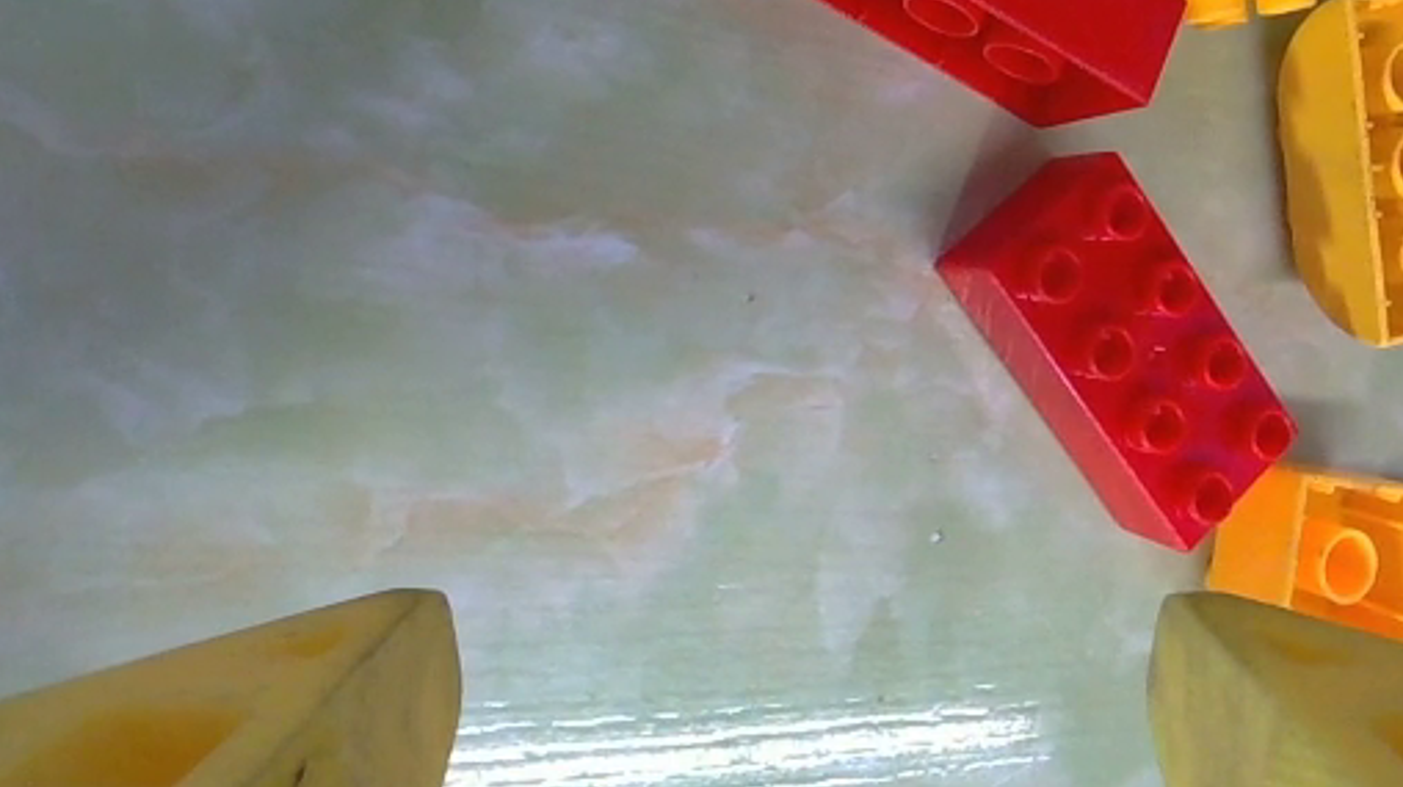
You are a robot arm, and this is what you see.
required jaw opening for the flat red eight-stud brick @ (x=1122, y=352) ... 3.5 centimeters
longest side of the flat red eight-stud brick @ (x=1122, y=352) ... 6.4 centimeters
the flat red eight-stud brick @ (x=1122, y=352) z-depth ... 17.8 centimeters
